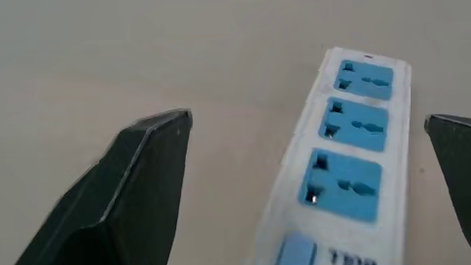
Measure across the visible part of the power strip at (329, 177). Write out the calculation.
True size ≈ 5.5 cm
Opposite edges: (282, 161), (405, 205)
Size in pixels = √((405 - 282)² + (205 - 161)²) = 131 px
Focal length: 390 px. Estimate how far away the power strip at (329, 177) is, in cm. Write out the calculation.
Distance from the camera = focal length · true size / size in pixels = 390 · 5.5 / 131 = 16.4 cm
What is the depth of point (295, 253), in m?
0.138
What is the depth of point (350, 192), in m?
0.162
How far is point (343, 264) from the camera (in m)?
0.137
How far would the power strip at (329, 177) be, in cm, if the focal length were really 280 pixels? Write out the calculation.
Distance from the camera = focal length · true size / size in pixels = 280 · 5.5 / 131 = 11.8 cm
